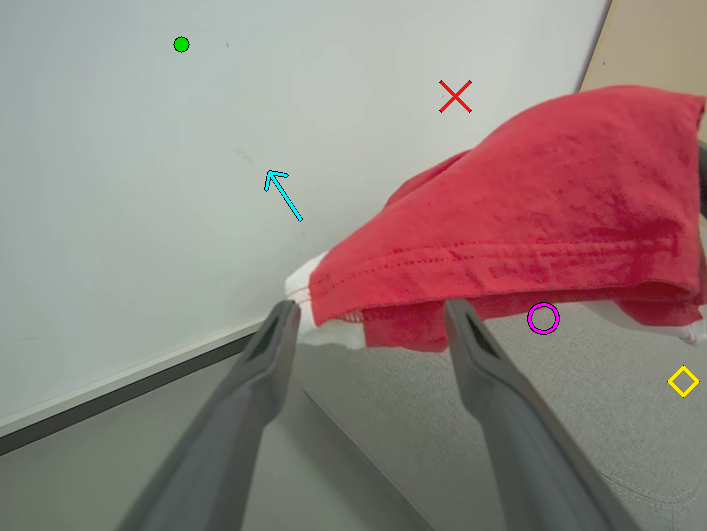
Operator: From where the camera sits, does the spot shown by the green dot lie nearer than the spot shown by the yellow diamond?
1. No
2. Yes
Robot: 1
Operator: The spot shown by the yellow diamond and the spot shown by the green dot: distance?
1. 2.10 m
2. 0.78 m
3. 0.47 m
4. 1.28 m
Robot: 2
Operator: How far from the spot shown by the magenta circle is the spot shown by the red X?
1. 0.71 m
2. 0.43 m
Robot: 1
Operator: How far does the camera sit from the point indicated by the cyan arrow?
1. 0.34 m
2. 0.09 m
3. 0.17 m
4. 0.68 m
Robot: 4
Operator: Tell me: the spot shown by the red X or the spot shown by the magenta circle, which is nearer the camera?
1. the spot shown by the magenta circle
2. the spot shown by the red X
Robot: 1
